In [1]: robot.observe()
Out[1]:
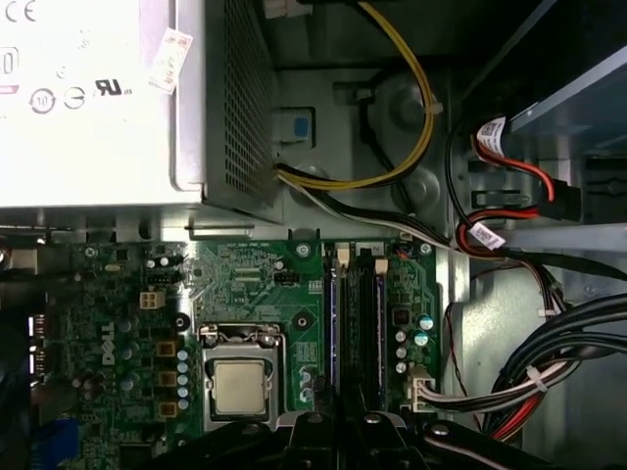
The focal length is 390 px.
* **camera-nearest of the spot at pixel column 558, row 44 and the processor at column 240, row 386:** The spot at pixel column 558, row 44.
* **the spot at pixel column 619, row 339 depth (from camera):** 6 inches.
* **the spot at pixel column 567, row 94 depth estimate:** 5 inches.
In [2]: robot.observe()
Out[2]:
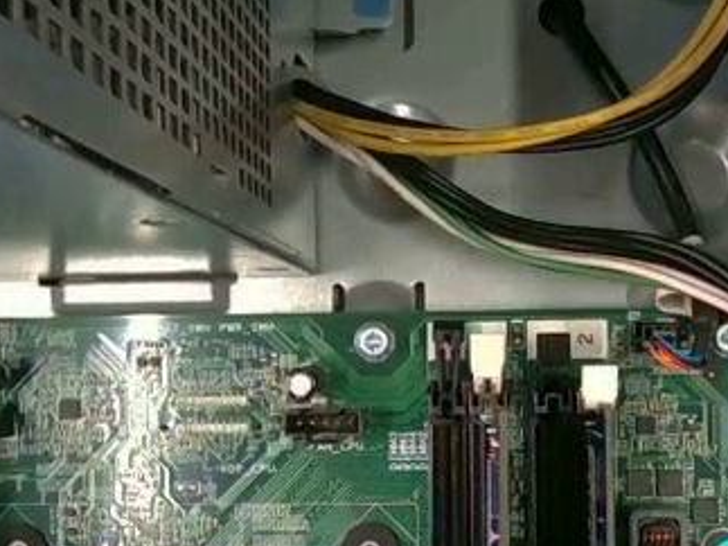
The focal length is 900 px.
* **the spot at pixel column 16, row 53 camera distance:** 3 inches.
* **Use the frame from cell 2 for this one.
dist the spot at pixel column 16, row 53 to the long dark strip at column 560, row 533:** 5 inches.
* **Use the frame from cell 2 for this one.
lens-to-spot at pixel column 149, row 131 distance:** 4 inches.
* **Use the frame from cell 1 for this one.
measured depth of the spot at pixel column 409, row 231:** 9 inches.
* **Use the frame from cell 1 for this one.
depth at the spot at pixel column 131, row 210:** 4 inches.
